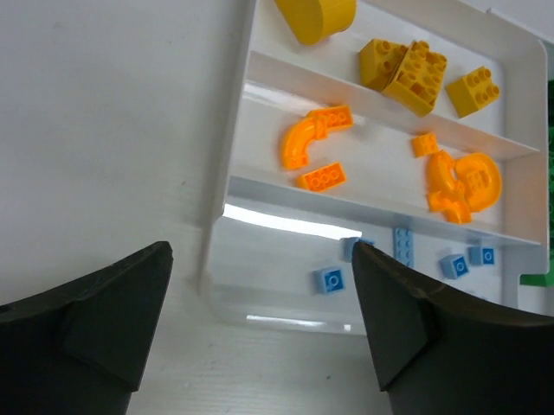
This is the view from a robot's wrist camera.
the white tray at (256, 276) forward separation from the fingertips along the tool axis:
1.0 inches.
